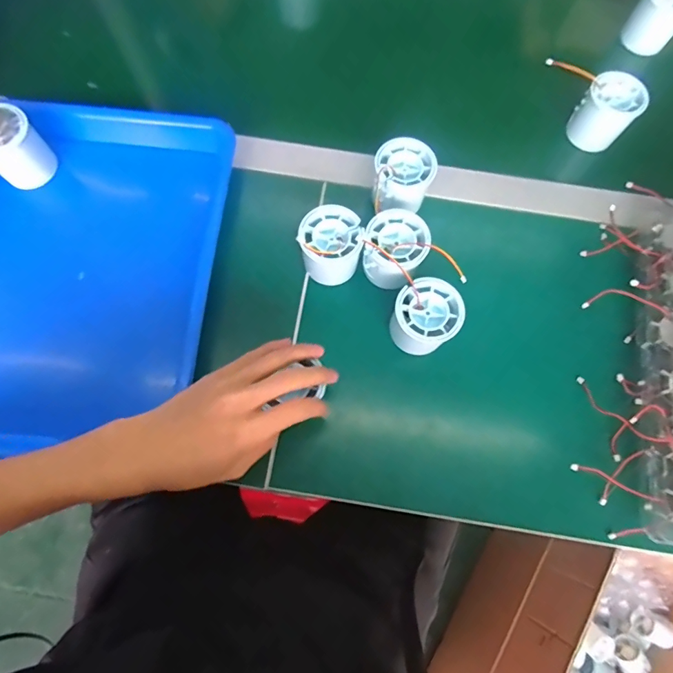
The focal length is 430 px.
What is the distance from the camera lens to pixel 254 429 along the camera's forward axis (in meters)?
0.287

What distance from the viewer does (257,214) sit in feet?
1.455

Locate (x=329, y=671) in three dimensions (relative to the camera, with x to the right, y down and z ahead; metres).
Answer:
(-0.005, 0.275, 0.357)

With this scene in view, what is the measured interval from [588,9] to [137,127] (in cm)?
55.7

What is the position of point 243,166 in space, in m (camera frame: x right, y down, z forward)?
(-0.092, -0.167, 0.427)

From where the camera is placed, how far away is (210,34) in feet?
2.917

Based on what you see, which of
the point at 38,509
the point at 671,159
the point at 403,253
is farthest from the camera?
the point at 671,159

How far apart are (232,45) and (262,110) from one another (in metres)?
0.174

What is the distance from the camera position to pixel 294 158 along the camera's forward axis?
44.8cm

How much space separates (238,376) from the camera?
0.305 m

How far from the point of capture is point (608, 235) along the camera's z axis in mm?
426

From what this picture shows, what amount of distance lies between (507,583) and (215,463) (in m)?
0.750

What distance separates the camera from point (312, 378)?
0.319 metres

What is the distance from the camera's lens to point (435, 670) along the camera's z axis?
0.870 meters

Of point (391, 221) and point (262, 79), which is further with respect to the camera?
point (262, 79)

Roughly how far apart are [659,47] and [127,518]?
780 mm

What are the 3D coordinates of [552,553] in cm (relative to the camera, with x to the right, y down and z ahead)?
(36.6, 36.7, 73.6)

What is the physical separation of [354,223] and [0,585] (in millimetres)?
1126

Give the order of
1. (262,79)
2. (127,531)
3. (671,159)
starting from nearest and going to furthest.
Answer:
(127,531) → (671,159) → (262,79)

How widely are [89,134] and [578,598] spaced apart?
867 mm

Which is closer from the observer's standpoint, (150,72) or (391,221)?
(391,221)

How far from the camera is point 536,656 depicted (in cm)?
63.8

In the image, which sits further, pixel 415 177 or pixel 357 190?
pixel 357 190
